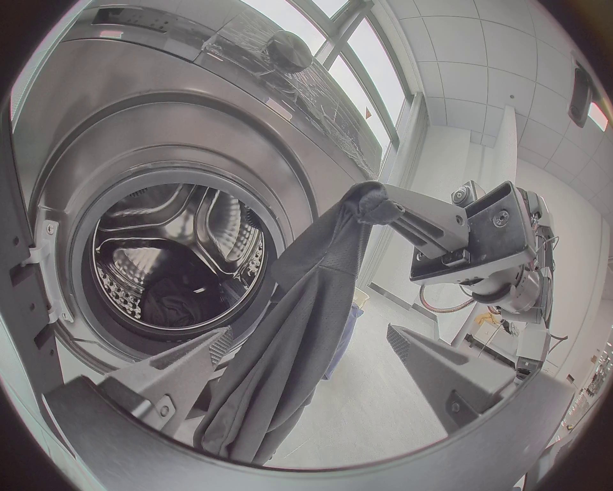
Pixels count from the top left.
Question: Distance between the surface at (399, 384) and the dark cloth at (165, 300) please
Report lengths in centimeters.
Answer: 112

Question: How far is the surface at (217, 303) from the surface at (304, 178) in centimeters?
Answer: 43

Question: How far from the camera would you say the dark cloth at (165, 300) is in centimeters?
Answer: 33

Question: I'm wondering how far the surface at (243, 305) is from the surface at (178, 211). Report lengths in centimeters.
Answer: 28

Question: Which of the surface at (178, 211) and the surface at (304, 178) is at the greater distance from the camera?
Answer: surface at (178, 211)

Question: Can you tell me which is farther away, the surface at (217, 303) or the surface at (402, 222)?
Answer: surface at (217, 303)

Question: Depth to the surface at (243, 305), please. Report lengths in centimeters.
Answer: 33

